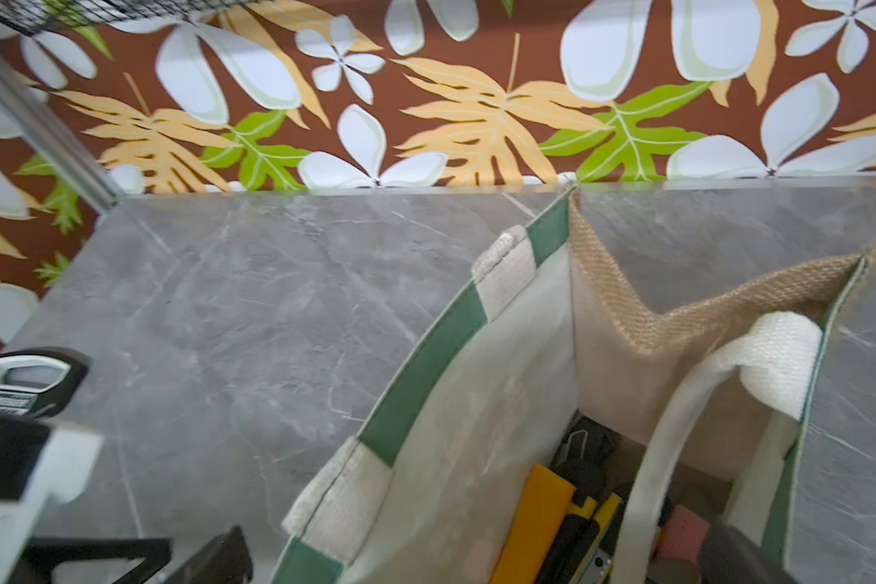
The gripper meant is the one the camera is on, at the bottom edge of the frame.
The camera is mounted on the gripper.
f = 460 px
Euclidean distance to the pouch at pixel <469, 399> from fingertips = 16.2 cm
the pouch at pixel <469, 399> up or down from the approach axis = down
